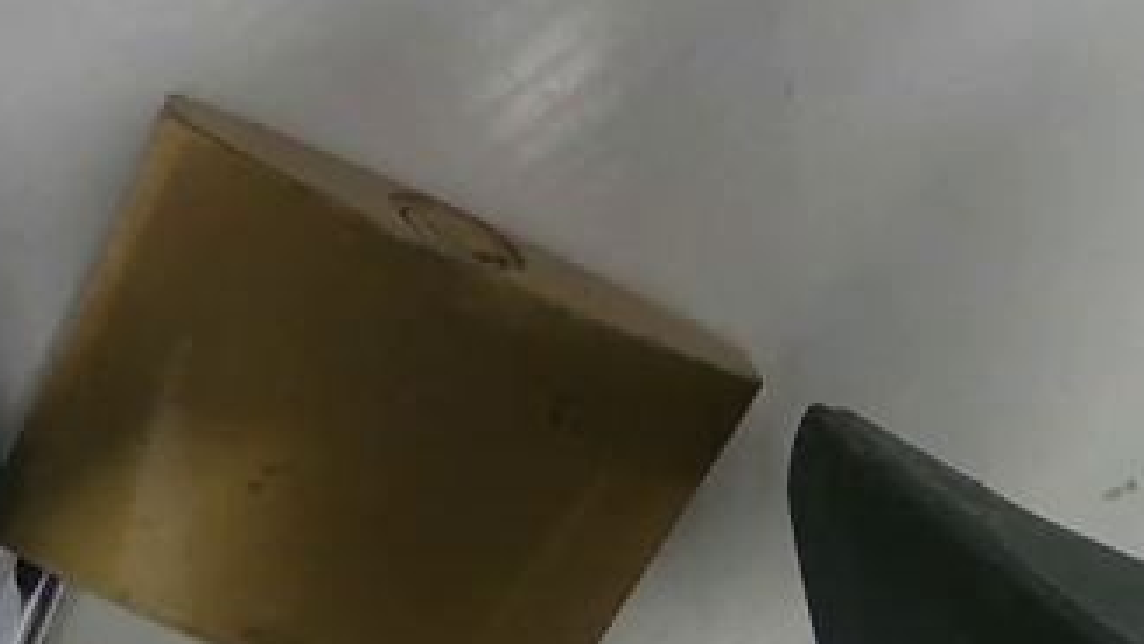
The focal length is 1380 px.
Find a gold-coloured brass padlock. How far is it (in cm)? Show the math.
Position in the image: (358, 439)
Opposite edges: (74, 312), (647, 566)
Size in the image = sqrt((647 - 74)^2 + (566 - 312)^2) = 627 px
True size ≈ 6.7 cm
Depth = focal length * true size / size in the image = 1380 * 6.7 / 627 = 14.7 cm
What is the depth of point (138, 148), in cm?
14.2
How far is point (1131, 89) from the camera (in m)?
0.145
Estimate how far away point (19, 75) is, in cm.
13.8
